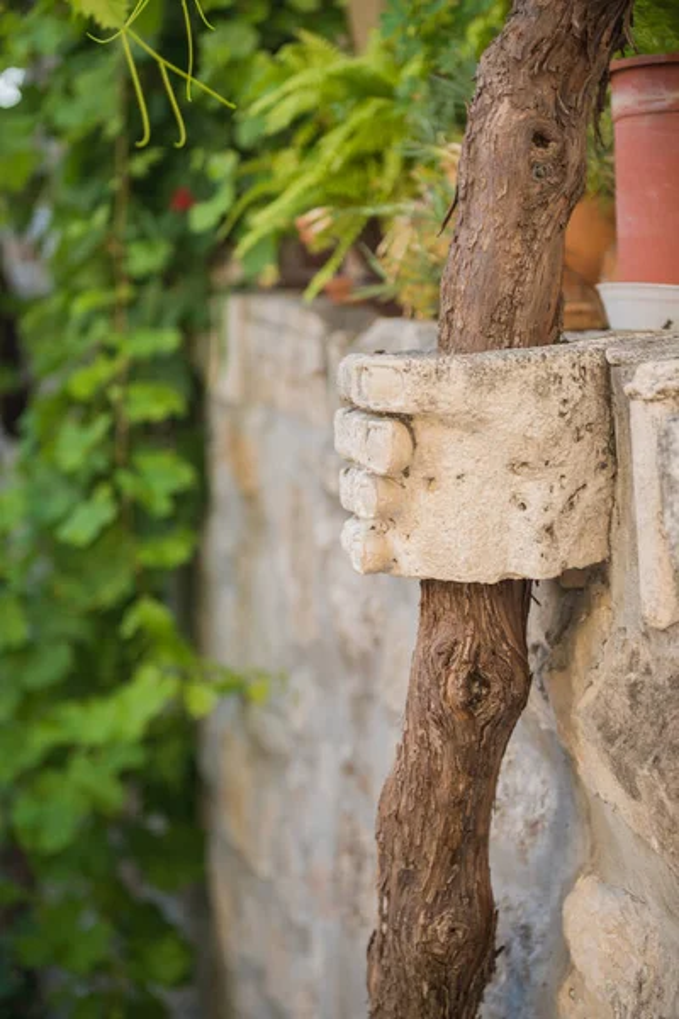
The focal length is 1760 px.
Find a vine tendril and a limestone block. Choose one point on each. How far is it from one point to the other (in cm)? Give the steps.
Vine tendril: at (138, 92), depth: about 124.3 cm
Limestone block: at (476, 461), depth: about 107.3 cm
Difference in the image plane: about 34.7 cm
Depth difference = 124.3 - 107.3 = 17.0 cm
Distance = sqrt(difference in the image plane^2 + depth difference^2) = sqrt(34.7^2 + 17.0^2) = 38.6 cm
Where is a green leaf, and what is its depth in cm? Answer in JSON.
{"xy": [48, 812], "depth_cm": 211.9}
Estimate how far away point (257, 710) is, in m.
2.039
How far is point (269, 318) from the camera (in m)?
1.972
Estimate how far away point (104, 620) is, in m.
2.257
